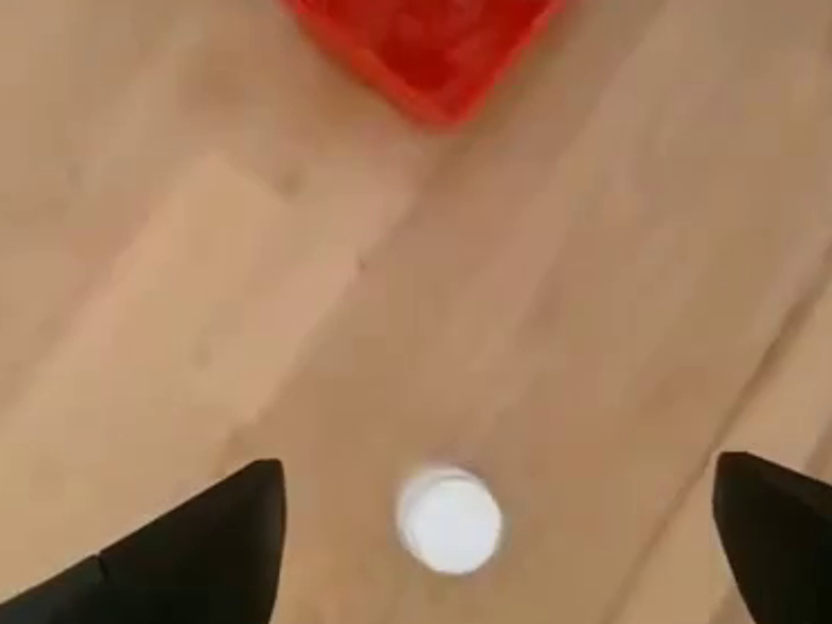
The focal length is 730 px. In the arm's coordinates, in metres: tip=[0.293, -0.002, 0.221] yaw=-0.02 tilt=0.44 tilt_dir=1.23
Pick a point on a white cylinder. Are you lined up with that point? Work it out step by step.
White cylinder: at (450, 513)
Spot straight below the gripper: (380, 423)
Offset right in the picture ≈ 0.022 m
Offset up in the picture ≈ -0.032 m
Picture right, in the arm's axes = (cos(yaw), sin(yaw)) = (cos(-0.02), sin(-0.02)) = (1.000, -0.020)
Picture up, in the arm's axes = (-sin(yaw), cos(yaw)) = (0.020, 1.000)
Move = offset right × picture right + offset up × picture up = 0.022 × (1.000, -0.020) + (-0.032) × (0.020, 1.000) = (0.021, -0.032) m
New position = tip + move = (0.293, -0.002) + (0.021, -0.032) = (0.314, -0.034) m
Length of the move = √(0.021² + (-0.032)²) = 0.038 m
Lined up (within 0.02 m)? 0.038 ≥ 0.02, so no
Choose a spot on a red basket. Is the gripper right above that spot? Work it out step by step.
Red basket: at (410, 10)
Spot straight below the gripper: (380, 423)
Offset right in the picture ≈ 0.015 m
Offset up in the picture ≈ 0.201 m
Picture right, in the arm's axes = (cos(yaw), sin(yaw)) = (cos(-0.02), sin(-0.02)) = (1.000, -0.020)
Picture up, in the arm's axes = (-sin(yaw), cos(yaw)) = (0.020, 1.000)
Move = offset right × picture right + offset up × picture up = 0.015 × (1.000, -0.020) + 0.201 × (0.020, 1.000) = (0.019, 0.201) m
New position = tip + move = (0.293, -0.002) + (0.019, 0.201) = (0.312, 0.199) m
Length of the move = √(0.019² + 0.201²) = 0.202 m
Lined up (within 0.02 m)? 0.202 ≥ 0.02, so no
